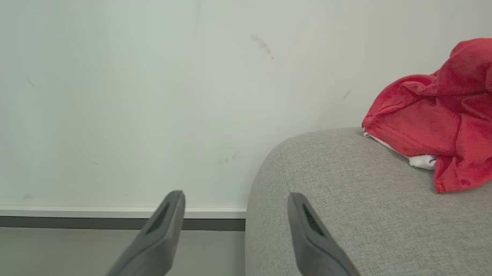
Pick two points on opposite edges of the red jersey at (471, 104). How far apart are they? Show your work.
Physical size ≈ 11.7 cm
Opposite edges: (460, 42), (485, 182)
Apparent size = sqrt((485 - 460)^2 + (182 - 42)^2) = 142 px
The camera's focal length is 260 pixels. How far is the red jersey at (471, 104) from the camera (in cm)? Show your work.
Distance = focal length * physical size / apparent size = 260 * 11.7 / 142 = 21.4 cm
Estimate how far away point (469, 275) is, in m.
0.153
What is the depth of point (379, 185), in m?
0.235
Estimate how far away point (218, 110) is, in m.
0.493
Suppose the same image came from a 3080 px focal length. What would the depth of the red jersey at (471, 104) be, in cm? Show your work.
Distance = focal length * physical size / apparent size = 3080 * 11.7 / 142 = 253.8 cm
